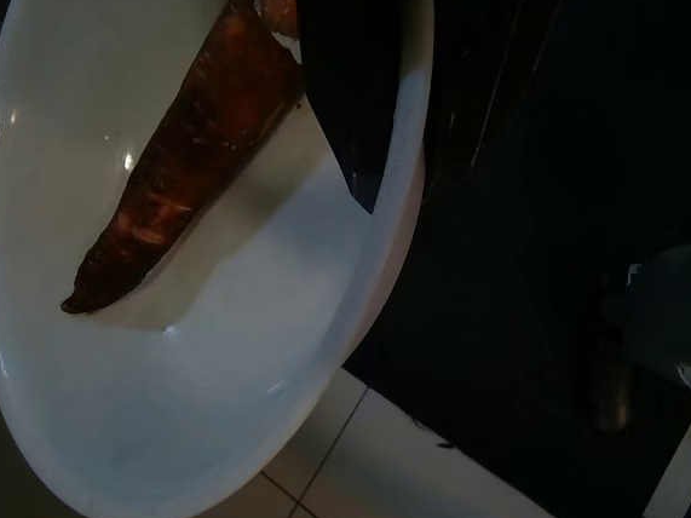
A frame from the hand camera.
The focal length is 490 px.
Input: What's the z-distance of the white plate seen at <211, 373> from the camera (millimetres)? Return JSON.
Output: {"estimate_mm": 136}
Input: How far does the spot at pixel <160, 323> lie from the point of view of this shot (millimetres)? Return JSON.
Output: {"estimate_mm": 156}
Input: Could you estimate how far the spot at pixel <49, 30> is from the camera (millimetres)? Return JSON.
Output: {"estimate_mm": 154}
